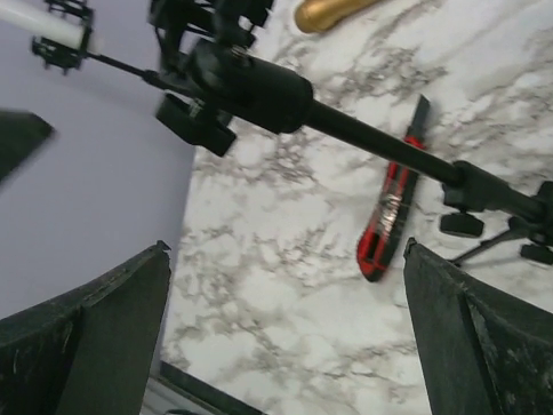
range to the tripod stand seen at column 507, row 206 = 0.235 m.
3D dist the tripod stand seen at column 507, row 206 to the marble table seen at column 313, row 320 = 0.316 m.
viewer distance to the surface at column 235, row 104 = 0.153 m.
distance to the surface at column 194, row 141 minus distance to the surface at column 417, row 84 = -0.295 m.
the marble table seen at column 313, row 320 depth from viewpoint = 0.511 m.
